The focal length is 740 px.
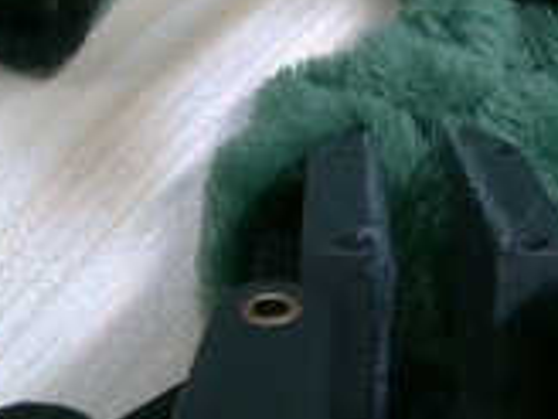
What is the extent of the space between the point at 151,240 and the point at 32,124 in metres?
0.026

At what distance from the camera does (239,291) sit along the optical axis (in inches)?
2.78

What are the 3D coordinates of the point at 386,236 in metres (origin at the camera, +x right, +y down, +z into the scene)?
(0.012, 0.003, 0.081)

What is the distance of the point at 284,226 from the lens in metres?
0.090

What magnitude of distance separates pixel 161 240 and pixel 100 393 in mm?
23

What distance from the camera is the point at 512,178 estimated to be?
82 mm

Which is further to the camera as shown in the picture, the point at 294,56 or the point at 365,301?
the point at 294,56

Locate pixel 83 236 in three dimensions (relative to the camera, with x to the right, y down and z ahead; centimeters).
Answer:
(-2.8, 0.4, 11.0)

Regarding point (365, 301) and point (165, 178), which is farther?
point (165, 178)

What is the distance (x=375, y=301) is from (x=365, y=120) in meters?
0.030

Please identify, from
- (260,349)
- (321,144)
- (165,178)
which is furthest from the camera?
(165,178)

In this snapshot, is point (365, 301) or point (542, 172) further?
point (542, 172)

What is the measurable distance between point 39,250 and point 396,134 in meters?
0.053

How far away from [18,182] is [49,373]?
1.12 inches

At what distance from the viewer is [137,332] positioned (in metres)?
0.106

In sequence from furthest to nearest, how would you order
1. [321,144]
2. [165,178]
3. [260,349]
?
[165,178] → [321,144] → [260,349]

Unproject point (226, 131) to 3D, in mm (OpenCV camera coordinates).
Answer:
(-8, -13, 119)

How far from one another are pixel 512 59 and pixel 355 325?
0.167 ft

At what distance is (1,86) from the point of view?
117 millimetres

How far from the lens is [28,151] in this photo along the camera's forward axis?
4.49 inches

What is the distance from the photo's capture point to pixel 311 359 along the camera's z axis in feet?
0.203

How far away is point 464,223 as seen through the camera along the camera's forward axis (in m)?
0.083

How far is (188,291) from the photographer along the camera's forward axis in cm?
10.6
